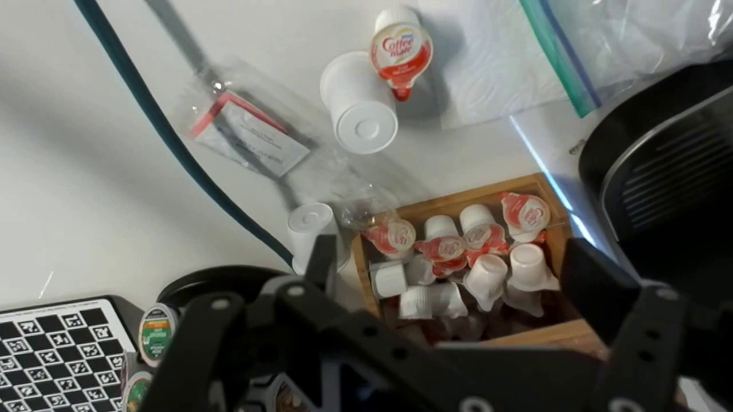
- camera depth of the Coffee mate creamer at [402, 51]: 22.8 centimetres
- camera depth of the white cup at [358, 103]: 23.0 centimetres
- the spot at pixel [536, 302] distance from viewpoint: 37.1 centimetres
